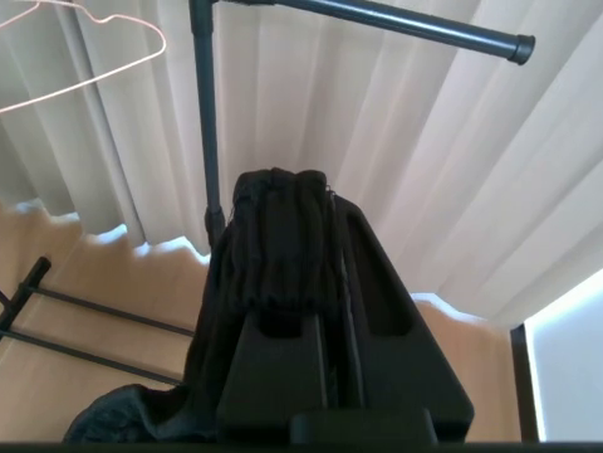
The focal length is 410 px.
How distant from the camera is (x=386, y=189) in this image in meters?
1.128

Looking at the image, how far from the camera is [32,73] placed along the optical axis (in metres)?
1.013

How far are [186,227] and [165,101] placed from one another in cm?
56.3

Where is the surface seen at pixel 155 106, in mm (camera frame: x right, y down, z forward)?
(-391, -321, 1080)

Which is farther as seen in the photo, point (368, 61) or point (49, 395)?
point (49, 395)

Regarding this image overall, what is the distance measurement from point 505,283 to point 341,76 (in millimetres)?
895

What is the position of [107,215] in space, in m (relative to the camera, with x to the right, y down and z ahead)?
(-0.722, -0.040, 1.498)

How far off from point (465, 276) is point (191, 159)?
3.160 feet

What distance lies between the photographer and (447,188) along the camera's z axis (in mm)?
1074

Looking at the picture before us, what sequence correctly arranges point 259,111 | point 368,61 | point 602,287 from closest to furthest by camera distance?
1. point 368,61
2. point 259,111
3. point 602,287

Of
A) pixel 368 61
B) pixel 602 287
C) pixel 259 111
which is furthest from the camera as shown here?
pixel 602 287

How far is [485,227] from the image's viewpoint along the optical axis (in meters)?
1.167

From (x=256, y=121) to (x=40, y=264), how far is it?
39.87 inches

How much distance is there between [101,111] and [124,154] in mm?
150

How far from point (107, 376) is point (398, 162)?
109.8 centimetres

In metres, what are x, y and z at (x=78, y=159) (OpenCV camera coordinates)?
(-0.700, -0.211, 1.258)

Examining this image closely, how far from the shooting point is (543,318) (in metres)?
1.403

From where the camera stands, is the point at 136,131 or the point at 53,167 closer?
the point at 136,131

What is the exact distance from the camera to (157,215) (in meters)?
1.422

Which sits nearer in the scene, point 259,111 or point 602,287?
point 259,111

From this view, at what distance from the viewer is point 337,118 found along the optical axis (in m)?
0.984

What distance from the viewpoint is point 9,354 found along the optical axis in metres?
1.273

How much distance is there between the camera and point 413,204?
114.3 cm
